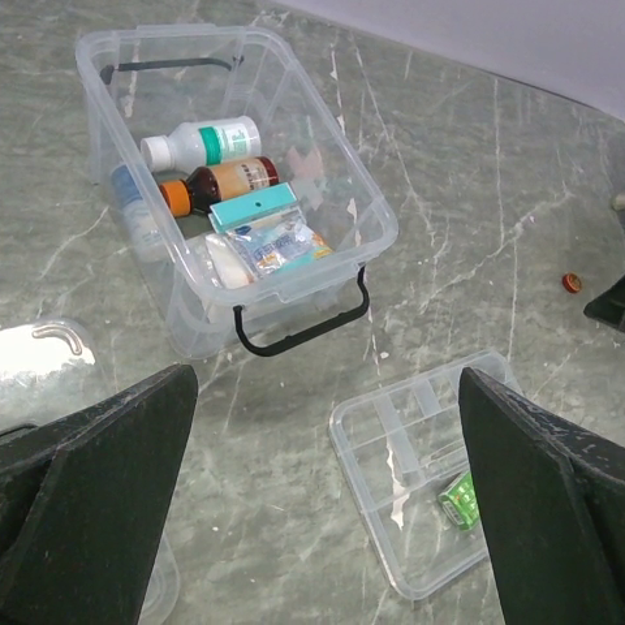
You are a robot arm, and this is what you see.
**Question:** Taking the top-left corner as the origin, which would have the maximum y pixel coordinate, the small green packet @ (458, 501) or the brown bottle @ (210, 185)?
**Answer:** the small green packet

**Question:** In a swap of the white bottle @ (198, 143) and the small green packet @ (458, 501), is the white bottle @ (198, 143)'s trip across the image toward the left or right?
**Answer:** right

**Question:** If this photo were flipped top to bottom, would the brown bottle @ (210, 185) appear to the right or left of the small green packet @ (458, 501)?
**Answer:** left

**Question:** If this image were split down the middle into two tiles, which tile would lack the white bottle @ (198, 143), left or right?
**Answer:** right

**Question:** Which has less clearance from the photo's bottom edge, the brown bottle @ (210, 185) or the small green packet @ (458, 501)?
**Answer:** the small green packet

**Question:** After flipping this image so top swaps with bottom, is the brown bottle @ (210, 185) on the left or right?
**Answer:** left

